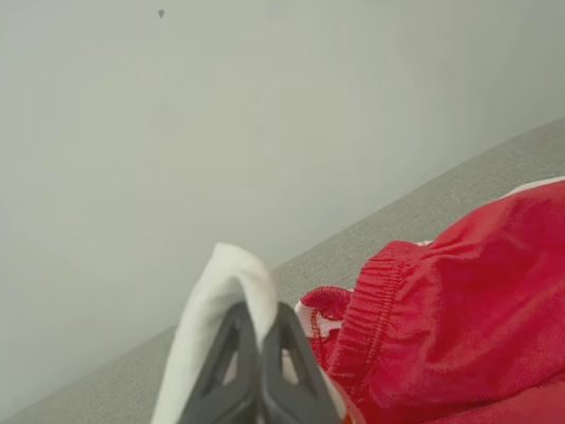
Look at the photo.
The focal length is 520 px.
Pick the farther one: the plain pale wall @ (25, 97) or pixel (537, 242). Answer: plain pale wall @ (25, 97)
Please estimate how far pixel (537, 242) lies from pixel (141, 150). (Unit: metres) Answer: 0.370
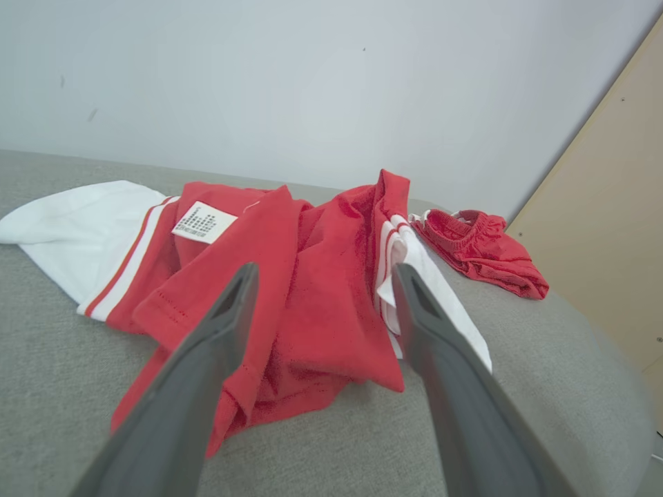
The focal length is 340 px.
Pick the farther one: pixel (63, 30) or the garment @ (307, 290). Answer: pixel (63, 30)
Please estimate how far pixel (352, 371) lies from the garment @ (307, 290). (Unit: metres) Answer: 0.050
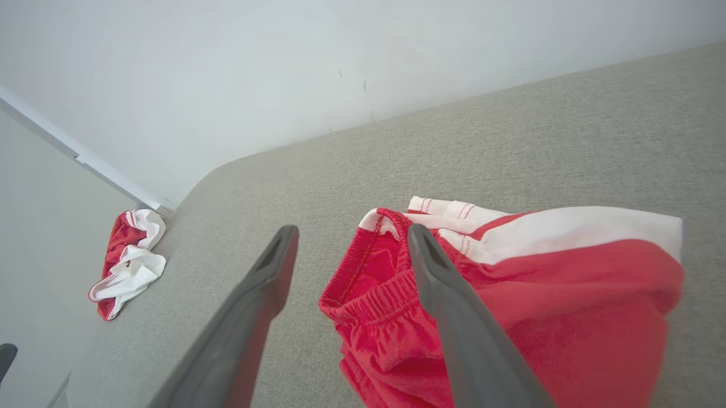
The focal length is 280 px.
Pick the farther one: pixel (277, 218) or pixel (252, 355). Answer: pixel (277, 218)
Please estimate how far pixel (242, 354) lies from pixel (395, 126). (Unit: metres) Answer: 0.346
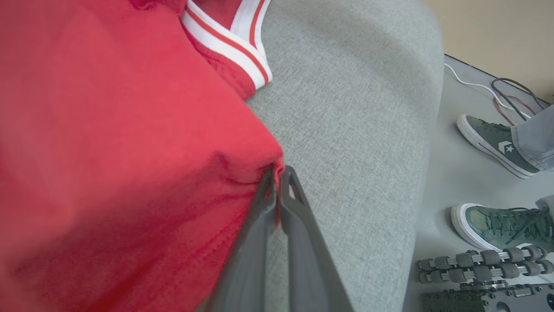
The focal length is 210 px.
Pick the farther one: pixel (400, 228) or pixel (322, 42). Answer: pixel (322, 42)
Please estimate how far pixel (292, 75) lies from pixel (325, 203). (Unit: metres) Answer: 0.093
